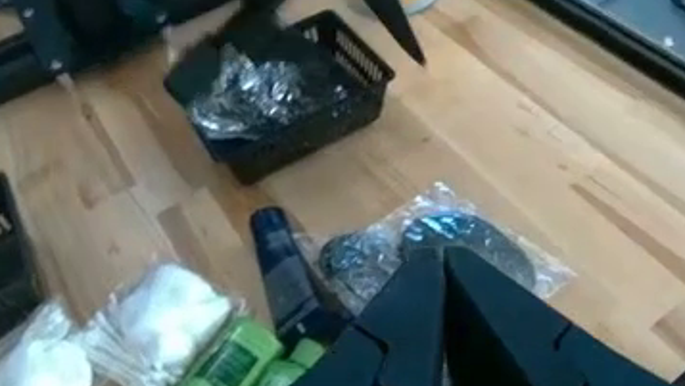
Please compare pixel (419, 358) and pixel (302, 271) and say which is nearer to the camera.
pixel (419, 358)
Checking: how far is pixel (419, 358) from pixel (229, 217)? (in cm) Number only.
43.6
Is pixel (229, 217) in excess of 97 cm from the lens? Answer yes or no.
no
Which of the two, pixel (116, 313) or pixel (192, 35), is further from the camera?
pixel (192, 35)
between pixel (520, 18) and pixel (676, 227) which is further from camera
pixel (520, 18)
